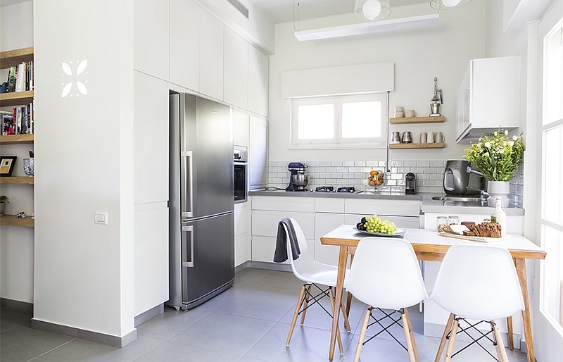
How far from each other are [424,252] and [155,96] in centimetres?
239

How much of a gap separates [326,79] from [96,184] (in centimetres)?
340

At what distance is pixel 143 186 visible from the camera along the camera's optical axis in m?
3.06

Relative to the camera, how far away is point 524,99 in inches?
110

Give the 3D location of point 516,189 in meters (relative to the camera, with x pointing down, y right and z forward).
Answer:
(0.06, 1.86, 3.07)

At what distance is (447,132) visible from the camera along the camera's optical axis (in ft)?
15.5

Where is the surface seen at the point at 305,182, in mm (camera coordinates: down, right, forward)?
(23, 312, 5133)

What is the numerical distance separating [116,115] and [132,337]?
5.21 ft

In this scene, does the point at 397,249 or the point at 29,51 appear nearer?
the point at 397,249

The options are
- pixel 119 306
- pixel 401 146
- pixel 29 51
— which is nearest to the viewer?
pixel 119 306

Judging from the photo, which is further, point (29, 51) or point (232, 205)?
point (232, 205)

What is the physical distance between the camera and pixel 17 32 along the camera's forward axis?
11.5ft

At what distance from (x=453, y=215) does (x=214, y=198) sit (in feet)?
6.84

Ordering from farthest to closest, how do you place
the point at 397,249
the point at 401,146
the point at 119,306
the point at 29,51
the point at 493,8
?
the point at 401,146
the point at 493,8
the point at 29,51
the point at 119,306
the point at 397,249

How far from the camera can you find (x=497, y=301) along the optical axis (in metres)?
2.03

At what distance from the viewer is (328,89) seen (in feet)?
17.1

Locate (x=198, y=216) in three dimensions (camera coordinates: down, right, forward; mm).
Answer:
(318, -740, 3469)

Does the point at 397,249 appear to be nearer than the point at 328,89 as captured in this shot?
Yes

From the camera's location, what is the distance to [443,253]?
7.61ft

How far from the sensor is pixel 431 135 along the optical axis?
4703 millimetres

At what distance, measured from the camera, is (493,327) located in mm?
2115

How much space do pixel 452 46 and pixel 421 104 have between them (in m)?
0.76

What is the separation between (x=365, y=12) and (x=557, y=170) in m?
1.60
